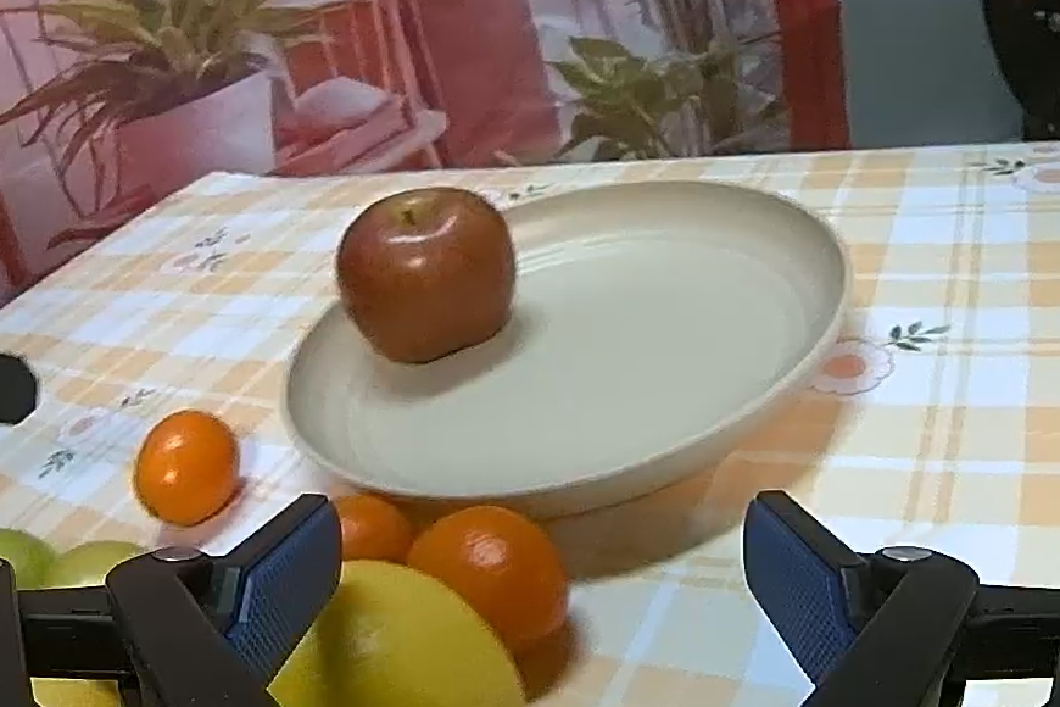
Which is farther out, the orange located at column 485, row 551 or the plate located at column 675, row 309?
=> The plate
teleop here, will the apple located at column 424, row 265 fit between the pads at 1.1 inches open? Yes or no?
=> No
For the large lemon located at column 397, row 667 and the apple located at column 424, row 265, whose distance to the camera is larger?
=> The apple
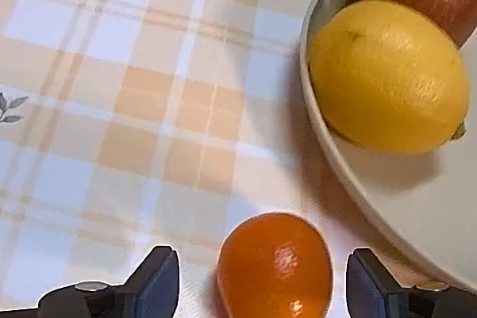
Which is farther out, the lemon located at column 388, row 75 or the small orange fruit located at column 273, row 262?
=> The lemon
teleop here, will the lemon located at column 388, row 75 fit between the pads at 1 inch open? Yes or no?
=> No
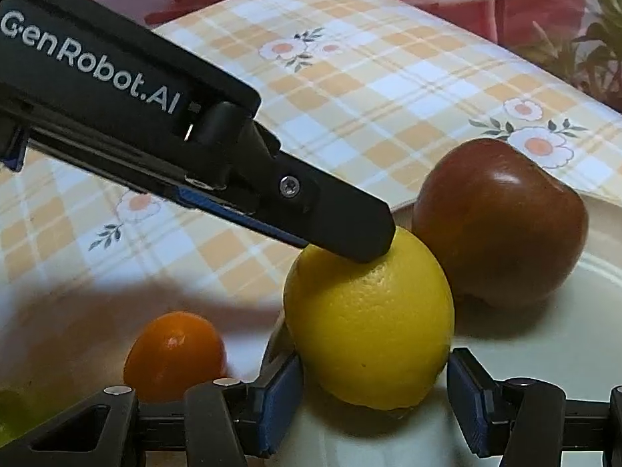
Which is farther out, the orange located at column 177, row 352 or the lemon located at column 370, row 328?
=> The orange
